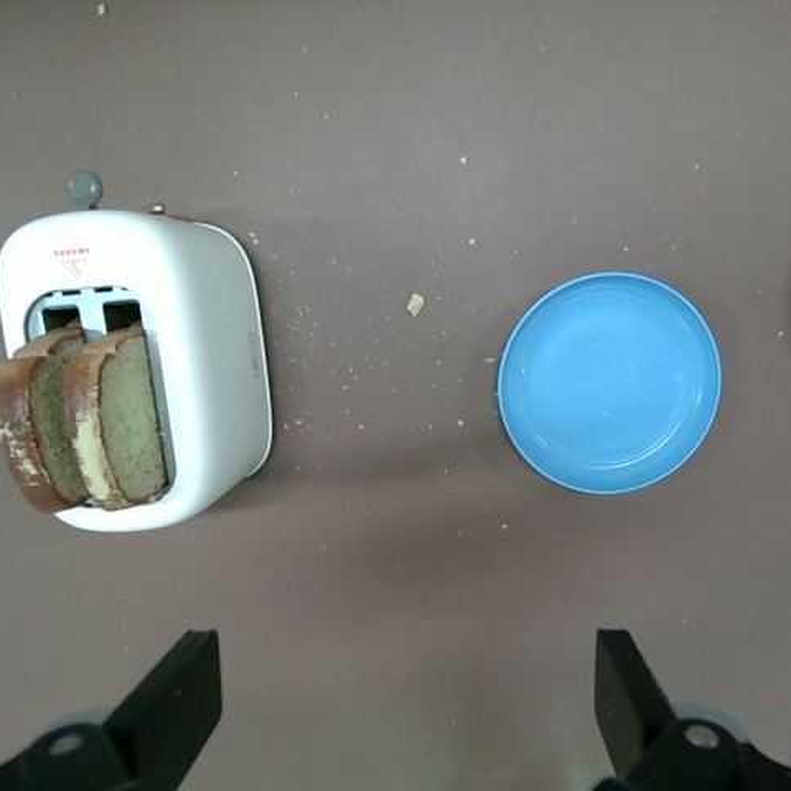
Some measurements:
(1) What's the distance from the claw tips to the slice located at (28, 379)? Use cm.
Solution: 31.4 cm.
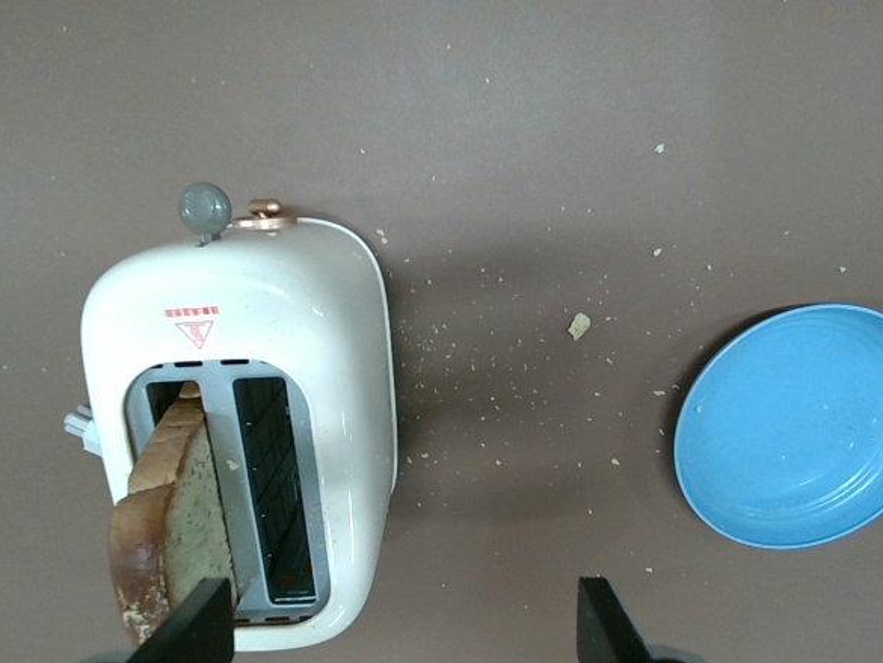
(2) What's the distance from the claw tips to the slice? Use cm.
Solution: 11.9 cm.
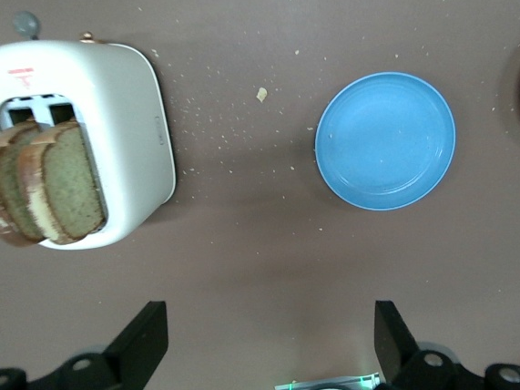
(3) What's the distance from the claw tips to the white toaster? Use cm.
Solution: 30.3 cm.
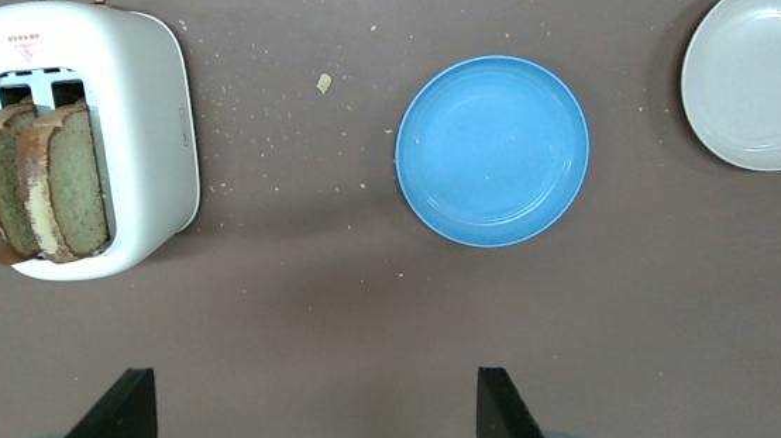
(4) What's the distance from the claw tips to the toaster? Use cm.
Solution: 35.5 cm.
